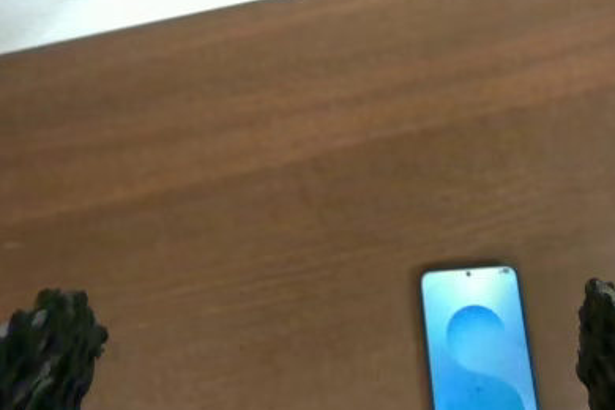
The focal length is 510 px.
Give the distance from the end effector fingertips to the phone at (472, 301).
31.4 centimeters in a straight line.

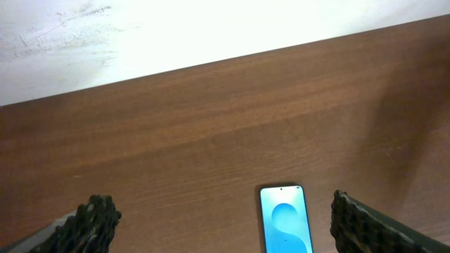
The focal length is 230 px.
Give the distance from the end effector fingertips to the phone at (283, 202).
31.5 centimeters in a straight line.

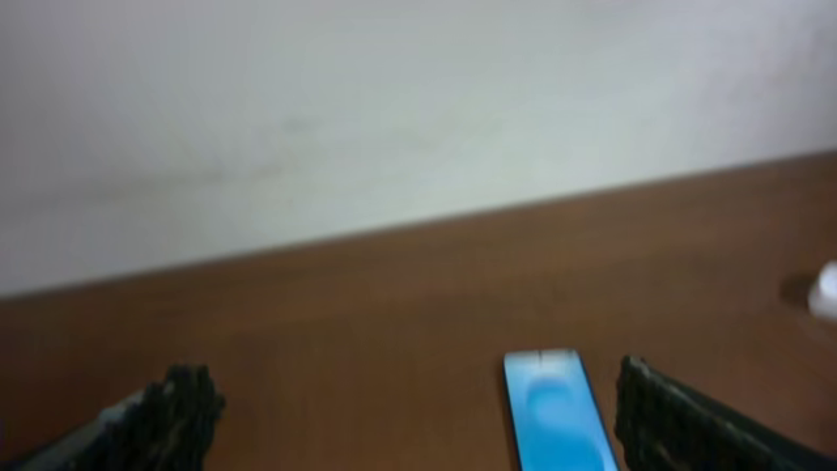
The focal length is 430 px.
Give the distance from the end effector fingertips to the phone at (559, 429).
31.6 centimeters in a straight line.

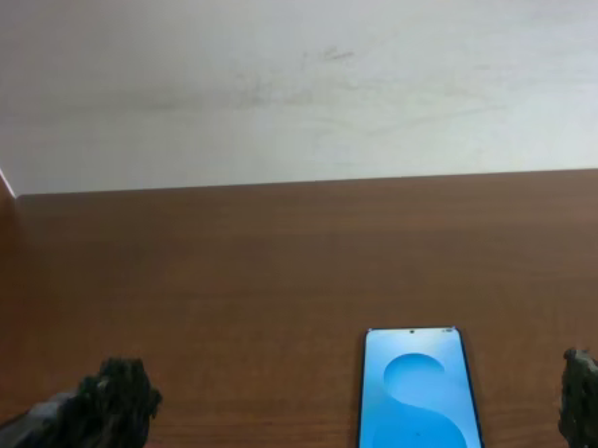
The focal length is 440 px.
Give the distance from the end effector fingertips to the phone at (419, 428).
20.0 centimeters in a straight line.

